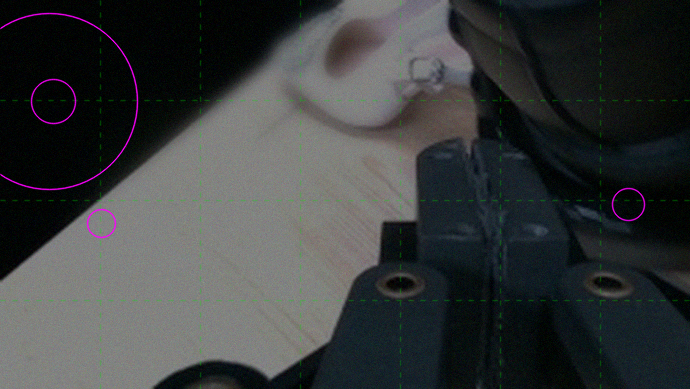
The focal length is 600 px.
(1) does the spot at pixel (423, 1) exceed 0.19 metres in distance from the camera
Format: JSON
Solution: {"result": true}
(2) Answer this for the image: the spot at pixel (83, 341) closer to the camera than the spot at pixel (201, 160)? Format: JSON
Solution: {"result": true}
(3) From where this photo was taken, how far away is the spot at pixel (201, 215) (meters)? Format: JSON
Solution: {"result_m": 0.420}
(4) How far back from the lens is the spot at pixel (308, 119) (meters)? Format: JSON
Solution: {"result_m": 0.433}
